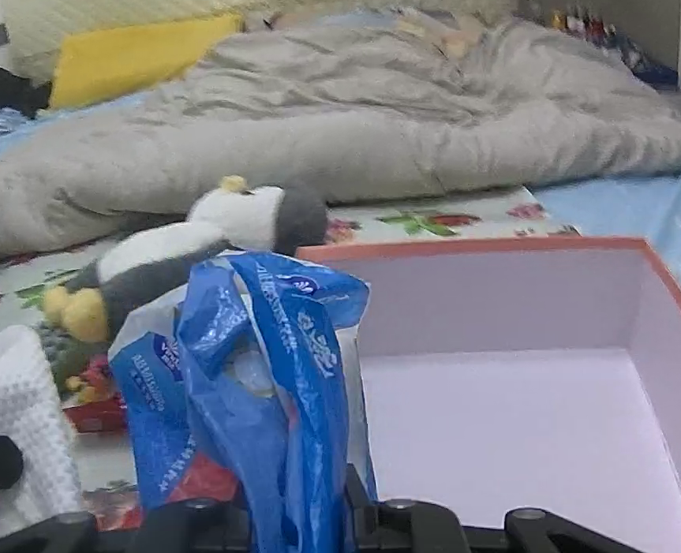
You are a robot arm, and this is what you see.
(1) Give the depth of the point at x=132, y=275 relative to the camera. Use cm. No need to be exact. Don't use digits.
Solution: Fifty-two centimetres
(2) How much distance separates the camera from the blue plastic tissue pack at pixel x=262, y=371 (cm)? No need to be exact. Don't use digits.
Solution: Thirteen centimetres
(3) What's the z-distance of the point at x=76, y=396 from the camera (cm)? No need to be exact. Don't use digits.
Solution: Fifty-four centimetres
